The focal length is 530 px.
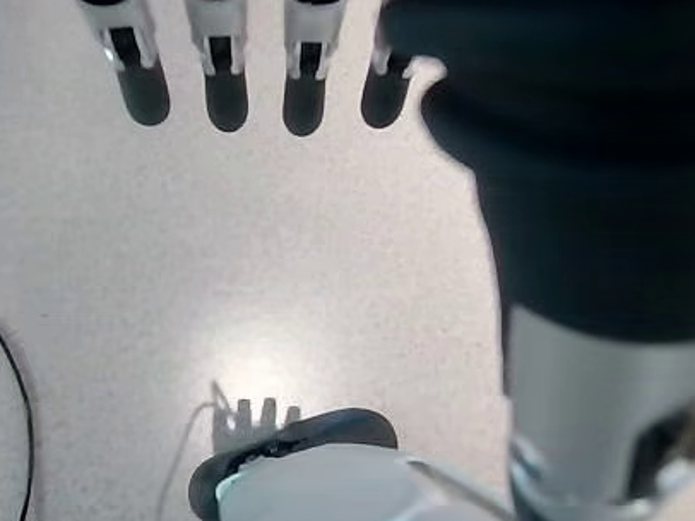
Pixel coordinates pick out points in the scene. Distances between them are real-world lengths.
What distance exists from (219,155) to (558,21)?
48.6cm

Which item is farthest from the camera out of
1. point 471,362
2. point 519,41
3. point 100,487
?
point 471,362

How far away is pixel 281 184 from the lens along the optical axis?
1.639 feet

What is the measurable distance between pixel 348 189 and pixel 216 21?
37.9 centimetres

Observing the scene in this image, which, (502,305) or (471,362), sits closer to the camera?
(502,305)

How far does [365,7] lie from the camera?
59.7cm

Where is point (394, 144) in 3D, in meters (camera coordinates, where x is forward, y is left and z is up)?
(0.530, -0.044, 0.110)

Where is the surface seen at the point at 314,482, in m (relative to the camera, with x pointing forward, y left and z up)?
(0.238, 0.015, -0.101)

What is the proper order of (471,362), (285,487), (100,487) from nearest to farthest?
(285,487) → (100,487) → (471,362)

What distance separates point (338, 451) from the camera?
284mm

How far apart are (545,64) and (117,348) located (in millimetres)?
439

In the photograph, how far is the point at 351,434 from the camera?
1.348 feet

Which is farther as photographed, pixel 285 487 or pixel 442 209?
pixel 442 209

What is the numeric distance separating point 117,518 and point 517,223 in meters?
0.425

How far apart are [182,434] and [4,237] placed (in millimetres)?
242

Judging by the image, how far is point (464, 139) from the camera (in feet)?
0.189

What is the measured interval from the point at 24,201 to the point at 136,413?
0.741ft

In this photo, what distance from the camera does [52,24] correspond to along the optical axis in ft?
1.782

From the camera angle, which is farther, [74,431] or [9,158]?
[9,158]

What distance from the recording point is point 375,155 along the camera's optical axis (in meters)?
0.524

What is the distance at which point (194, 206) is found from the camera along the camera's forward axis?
48.0cm

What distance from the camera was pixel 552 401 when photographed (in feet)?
0.220

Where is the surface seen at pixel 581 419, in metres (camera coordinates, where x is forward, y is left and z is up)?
(0.066, -0.027, -0.019)
